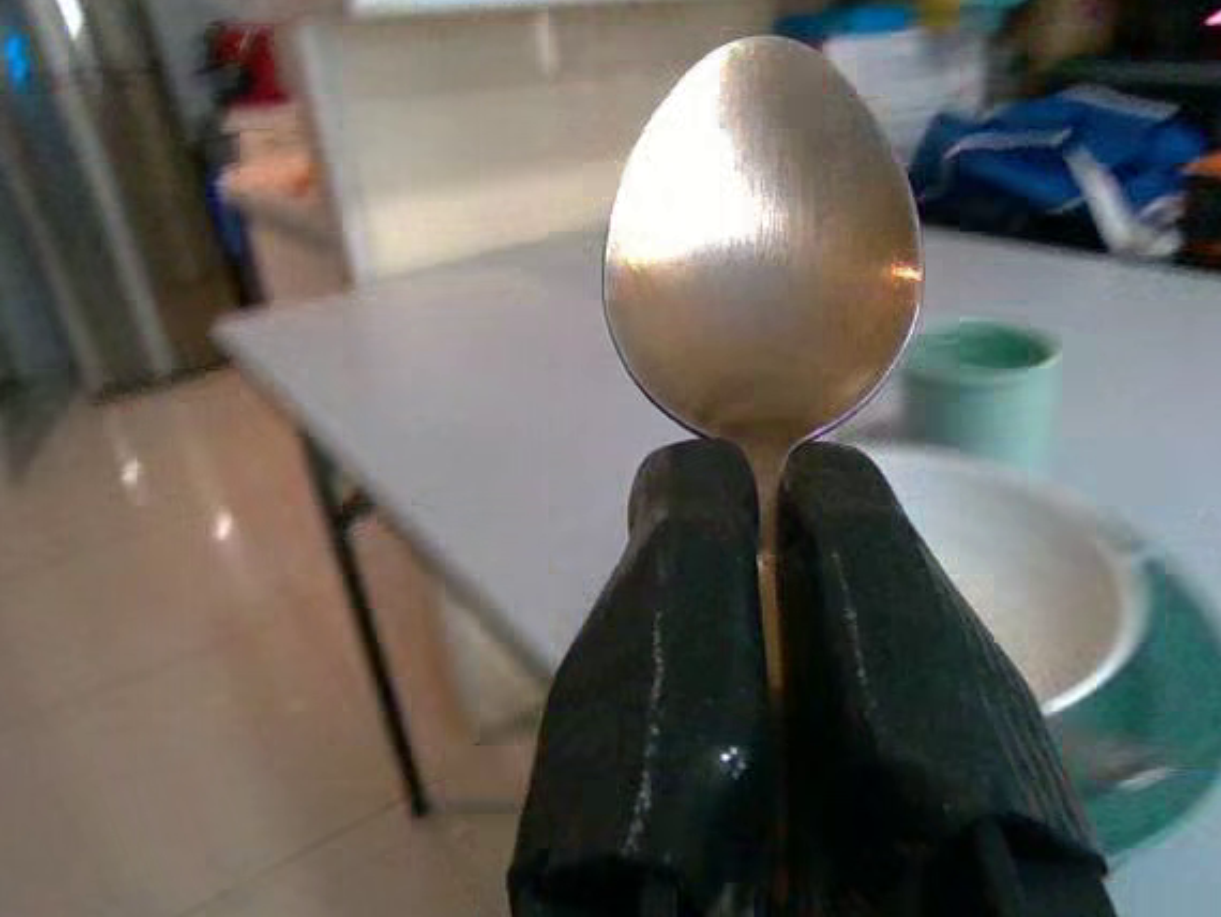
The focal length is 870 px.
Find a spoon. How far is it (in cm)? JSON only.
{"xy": [763, 258], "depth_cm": 12.1}
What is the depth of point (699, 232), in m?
0.122
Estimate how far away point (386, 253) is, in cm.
93.2
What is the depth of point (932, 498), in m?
0.353
